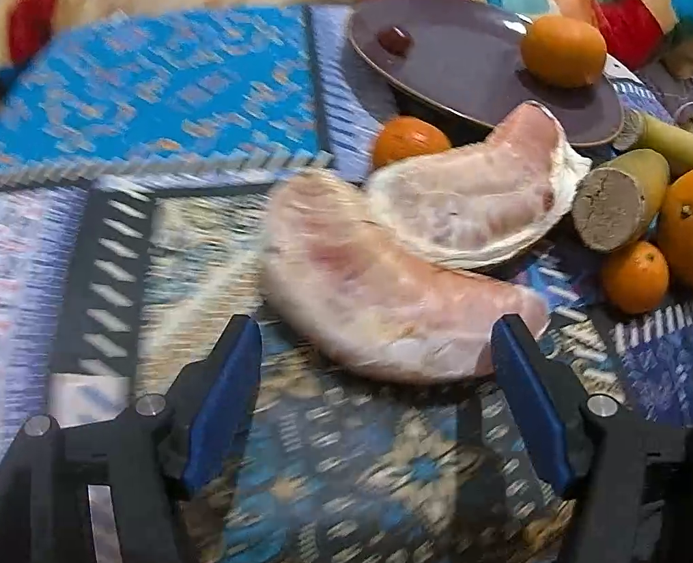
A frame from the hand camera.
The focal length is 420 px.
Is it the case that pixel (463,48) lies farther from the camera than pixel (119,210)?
Yes.
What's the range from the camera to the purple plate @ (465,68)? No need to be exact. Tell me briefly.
I'd estimate 0.24 m.
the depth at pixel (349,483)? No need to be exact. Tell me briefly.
Approximately 0.12 m.
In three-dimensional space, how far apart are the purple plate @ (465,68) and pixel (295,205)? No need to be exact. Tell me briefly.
roughly 0.19 m
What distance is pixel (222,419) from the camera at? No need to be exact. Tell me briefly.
Close to 0.08 m.
